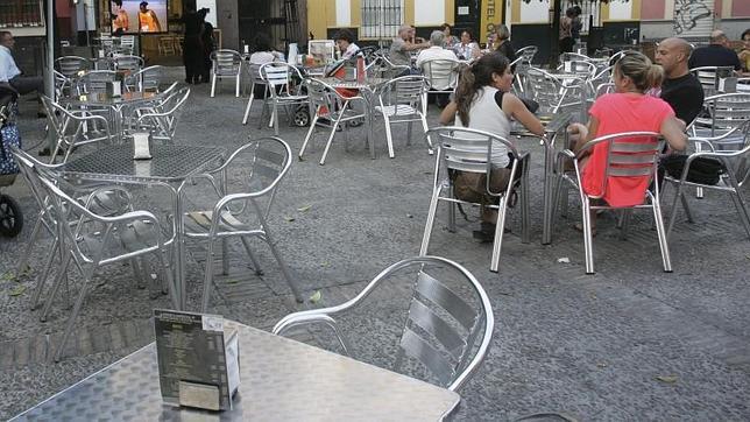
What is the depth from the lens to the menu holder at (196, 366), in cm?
176.6
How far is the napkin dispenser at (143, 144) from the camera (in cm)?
440.6
